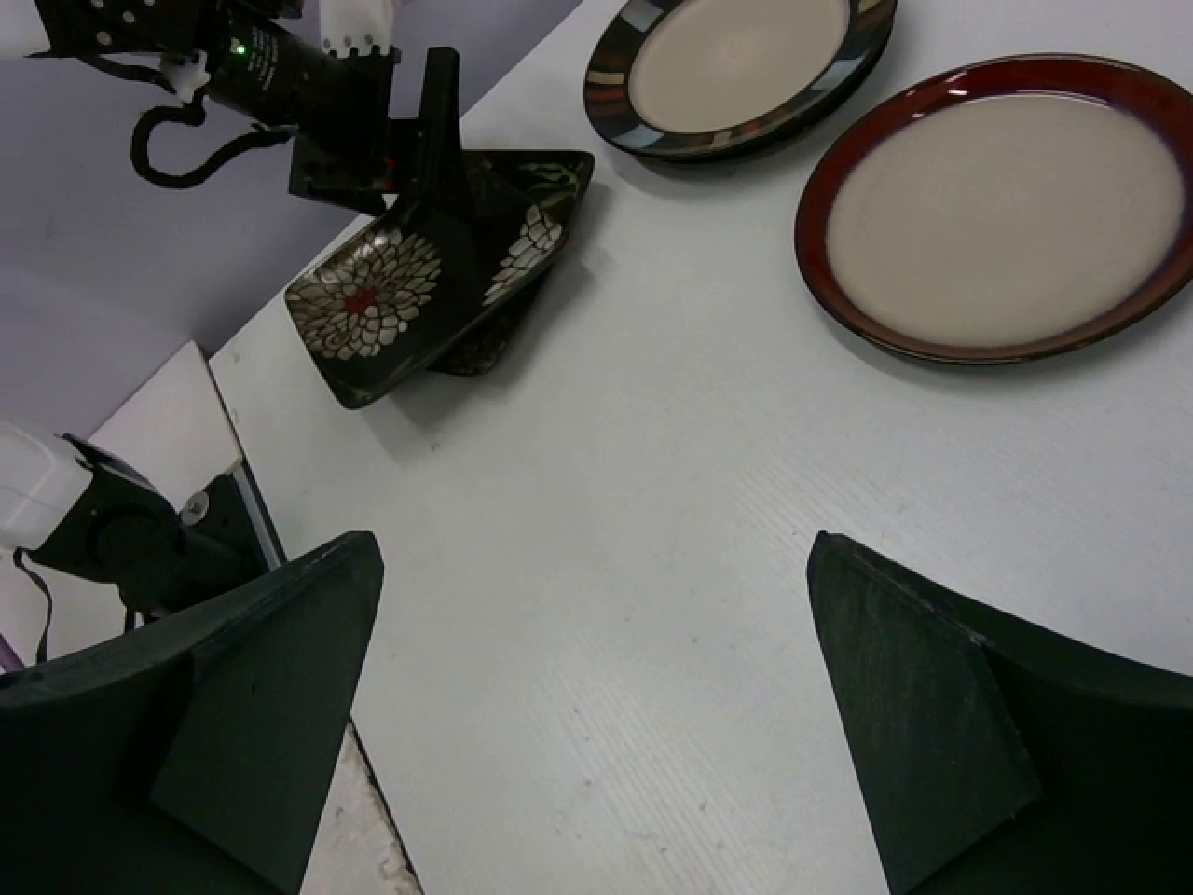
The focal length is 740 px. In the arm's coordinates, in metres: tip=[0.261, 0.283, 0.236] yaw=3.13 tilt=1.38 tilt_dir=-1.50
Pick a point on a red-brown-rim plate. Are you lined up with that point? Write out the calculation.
Red-brown-rim plate: pixel (1138, 92)
Going straight down, the gripper lands at: (807, 713)
Offset right in the image ≈ 0.214 m
Offset up in the image ≈ 0.287 m
Image right, in the arm's axes = (cos(yaw), sin(yaw)) = (cos(3.13), sin(3.13)) = (-1.000, 0.012)
Image up, in the arm's axes = (-sin(yaw), cos(yaw)) = (-0.012, -1.000)
Move = offset right * image right + offset up * image up = 0.214 * (-1.000, 0.012) + 0.287 * (-0.012, -1.000) = (-0.217, -0.284) m
New position = tip + move = (0.261, 0.283) + (-0.217, -0.284) = (0.044, -0.001) m
Length of the move = sqrt((-0.217)^2 + (-0.284)^2) = 0.357 m
Lined up (within 0.02 m)? 0.357 >= 0.02, so no
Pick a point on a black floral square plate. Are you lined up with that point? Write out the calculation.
Black floral square plate: pixel (433, 289)
Going straight down, the gripper lands at: (807, 713)
Offset right in the image ≈ -0.220 m
Offset up in the image ≈ 0.302 m
Image right, in the arm's axes = (cos(yaw), sin(yaw)) = (cos(3.13), sin(3.13)) = (-1.000, 0.012)
Image up, in the arm's axes = (-sin(yaw), cos(yaw)) = (-0.012, -1.000)
Move = offset right * image right + offset up * image up = -0.220 * (-1.000, 0.012) + 0.302 * (-0.012, -1.000) = (0.216, -0.305) m
New position = tip + move = (0.261, 0.283) + (0.216, -0.305) = (0.477, -0.022) m
Length of the move = sqrt(0.216^2 + (-0.305)^2) = 0.374 m
Lined up (within 0.02 m)? 0.374 >= 0.02, so no
